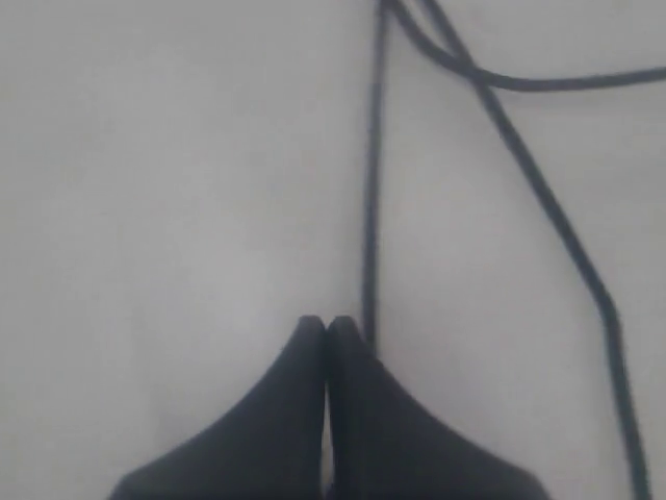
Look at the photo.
**From the viewpoint of this shot, is the surface at (51,345) under 50 cm away?**
Yes

**What distance separates the surface at (224,329) from the camera?**
The distance from the camera to the surface at (224,329) is 25.6 cm.

**Distance from camera: which is greater, the surface at (543,351) or the surface at (236,452)?**
Between the surface at (236,452) and the surface at (543,351), the one that lies farther from the camera is the surface at (543,351).

**Distance of the surface at (224,329) relative to the surface at (51,345)?**
As the crow flies, the surface at (51,345) to the surface at (224,329) is 8.3 cm.

